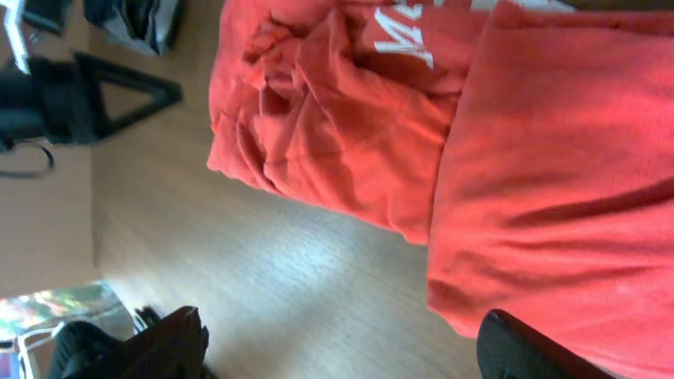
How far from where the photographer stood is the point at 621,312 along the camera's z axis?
0.498 feet

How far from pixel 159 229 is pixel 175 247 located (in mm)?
63

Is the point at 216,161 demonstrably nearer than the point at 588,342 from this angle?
No

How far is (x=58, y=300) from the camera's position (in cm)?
219.3

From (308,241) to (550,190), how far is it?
0.218m

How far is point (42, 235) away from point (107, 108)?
2.347 ft

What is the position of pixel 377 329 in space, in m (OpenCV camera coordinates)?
(0.031, 0.109, 0.285)

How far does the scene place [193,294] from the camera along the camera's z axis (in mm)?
508

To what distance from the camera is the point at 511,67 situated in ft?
0.566

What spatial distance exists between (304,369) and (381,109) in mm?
255

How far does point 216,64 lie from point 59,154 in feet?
2.106

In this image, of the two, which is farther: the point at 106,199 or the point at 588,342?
the point at 106,199

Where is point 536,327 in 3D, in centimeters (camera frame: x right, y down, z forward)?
(9.5, 6.5, 17.2)

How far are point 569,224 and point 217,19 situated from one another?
40.9 cm

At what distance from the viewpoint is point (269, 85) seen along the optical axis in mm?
303

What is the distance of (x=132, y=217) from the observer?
66.2 cm

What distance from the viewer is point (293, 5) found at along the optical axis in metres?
0.282

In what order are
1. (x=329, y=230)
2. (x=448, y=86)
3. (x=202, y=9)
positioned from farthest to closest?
(x=202, y=9) → (x=329, y=230) → (x=448, y=86)

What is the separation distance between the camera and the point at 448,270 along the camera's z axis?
0.201m

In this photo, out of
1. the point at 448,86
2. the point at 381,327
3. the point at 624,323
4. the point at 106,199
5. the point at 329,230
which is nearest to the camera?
the point at 624,323

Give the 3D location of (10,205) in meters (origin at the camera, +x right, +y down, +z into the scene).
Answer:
(-0.682, 0.035, 0.770)

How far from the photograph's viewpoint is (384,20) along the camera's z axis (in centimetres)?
23.2

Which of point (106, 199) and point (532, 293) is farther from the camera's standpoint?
point (106, 199)
